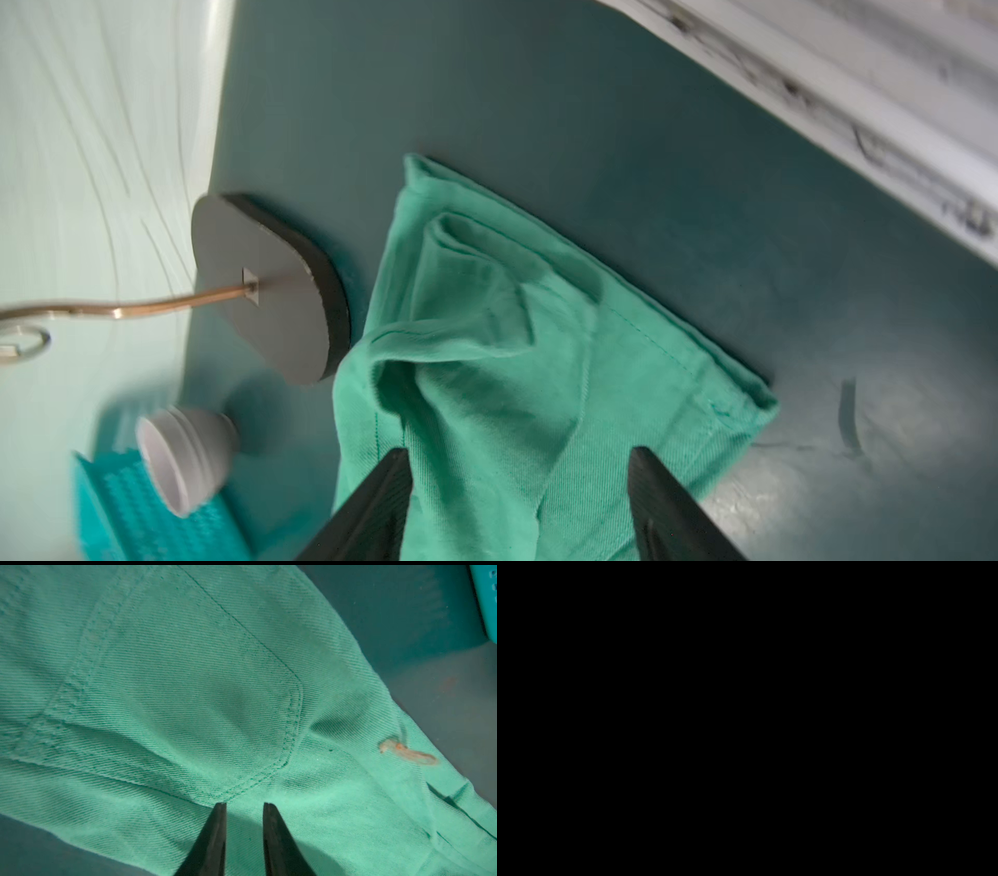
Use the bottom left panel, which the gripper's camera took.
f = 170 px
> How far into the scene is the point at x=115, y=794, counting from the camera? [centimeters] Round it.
Along the camera's viewing axis, the point at x=115, y=794 is 11 cm out.
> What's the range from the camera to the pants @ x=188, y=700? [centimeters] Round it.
The pants @ x=188, y=700 has a depth from the camera of 12 cm.
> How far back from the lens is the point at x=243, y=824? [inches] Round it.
From where the picture was taken, the point at x=243, y=824 is about 6 in away.
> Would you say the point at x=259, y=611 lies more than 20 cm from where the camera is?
Nope.
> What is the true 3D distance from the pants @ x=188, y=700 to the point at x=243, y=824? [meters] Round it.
In the real scene, the pants @ x=188, y=700 and the point at x=243, y=824 are separated by 0.11 m, point to point.
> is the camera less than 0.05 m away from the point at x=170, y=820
Nope.
